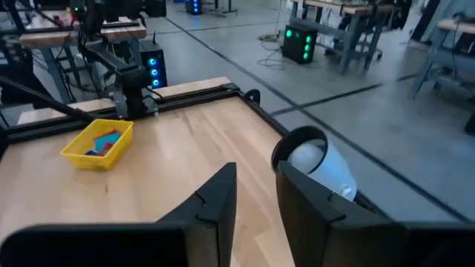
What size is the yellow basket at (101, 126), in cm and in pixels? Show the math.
Actual size ≈ 16.2 cm
Edge pixels: (78, 167), (125, 121)
Size in the image = √((125 - 78)² + (167 - 121)²) = 66 px
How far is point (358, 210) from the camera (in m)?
0.064
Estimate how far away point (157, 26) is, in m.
5.160
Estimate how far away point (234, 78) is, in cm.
316.7
